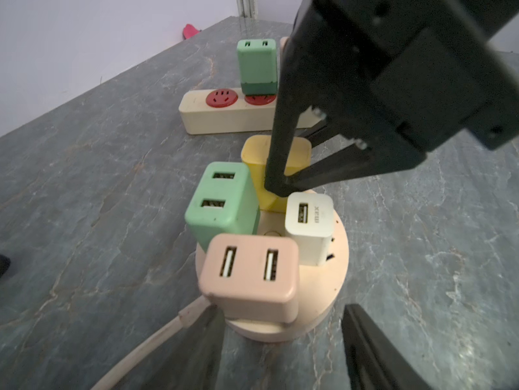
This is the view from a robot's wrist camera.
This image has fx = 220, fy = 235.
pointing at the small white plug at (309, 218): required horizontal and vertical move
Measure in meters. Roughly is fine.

0.02m right, then 0.03m up

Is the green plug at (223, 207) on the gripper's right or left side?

left

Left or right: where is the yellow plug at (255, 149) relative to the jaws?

left

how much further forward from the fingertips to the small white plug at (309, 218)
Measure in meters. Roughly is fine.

0.03m

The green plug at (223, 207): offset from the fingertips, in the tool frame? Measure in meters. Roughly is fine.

0.03m left, then 0.04m up, then 0.02m forward

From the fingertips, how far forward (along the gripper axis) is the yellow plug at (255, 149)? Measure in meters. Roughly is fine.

0.06m

